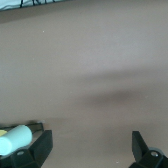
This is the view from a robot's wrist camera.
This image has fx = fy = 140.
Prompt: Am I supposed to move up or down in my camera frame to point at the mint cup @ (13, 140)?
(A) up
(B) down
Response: B

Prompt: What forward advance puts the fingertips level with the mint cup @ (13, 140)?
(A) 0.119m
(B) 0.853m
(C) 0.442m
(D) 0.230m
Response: D

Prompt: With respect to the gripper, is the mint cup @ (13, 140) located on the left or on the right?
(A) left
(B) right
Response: A

